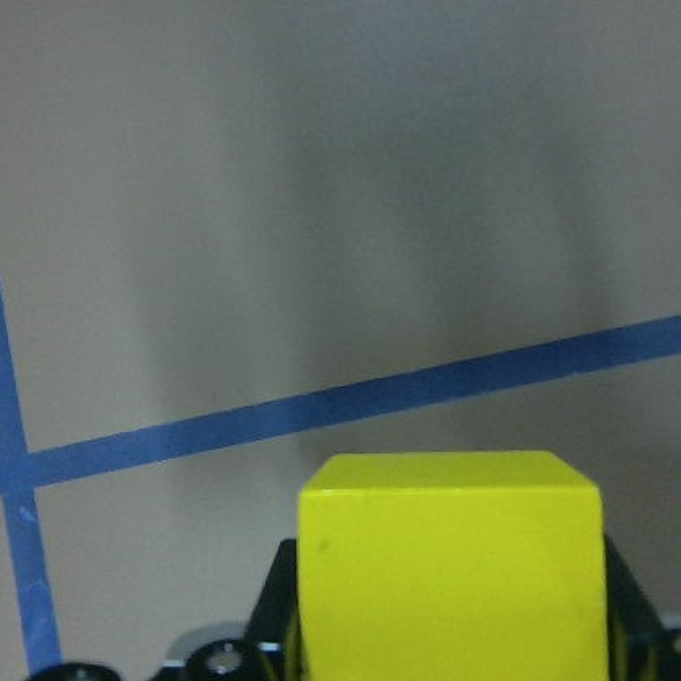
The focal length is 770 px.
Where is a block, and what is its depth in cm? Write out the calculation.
Location: (452, 567)
Endpoints: (300, 572), (604, 572)
Size in pixels = 604 − 300 = 304 px
True size ≈ 5.3 cm
Depth = focal length × true size / size in pixels = 770 × 5.3 / 304 = 13.4 cm
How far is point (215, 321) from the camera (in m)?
0.223
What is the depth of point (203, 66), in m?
0.226
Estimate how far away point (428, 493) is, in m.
0.134
